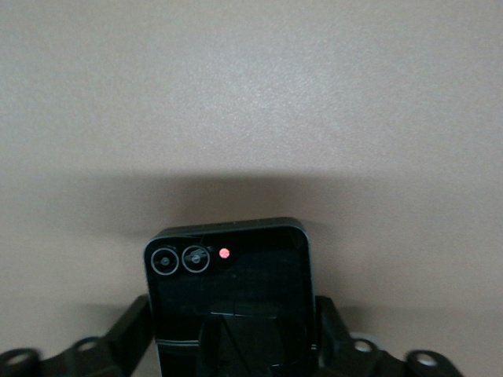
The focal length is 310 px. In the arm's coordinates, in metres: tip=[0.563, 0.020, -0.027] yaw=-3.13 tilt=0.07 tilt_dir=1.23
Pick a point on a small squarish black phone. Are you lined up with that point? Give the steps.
Small squarish black phone: pixel (229, 266)
Spot straight below the gripper: (234, 306)
Error right in the image ≈ 0.000 m
Error up in the image ≈ 0.033 m
Image right, in the arm's axes = (cos(yaw), sin(yaw)) = (cos(-3.13), sin(-3.13)) = (-1.000, -0.012)
Image up, in the arm's axes = (-sin(yaw), cos(yaw)) = (0.012, -1.000)
Move = error right × image right + error up × image up = 0.000 × (-1.000, -0.012) + 0.033 × (0.012, -1.000) = (0.000, -0.033) m
Goal = tip + move = (0.563, 0.020) + (0.000, -0.033) = (0.563, -0.013) m
Length of the move = √(0.000² + (-0.033)²) = 0.033 m
Lined up (within 0.02 m)? 0.033 ≥ 0.02, so no
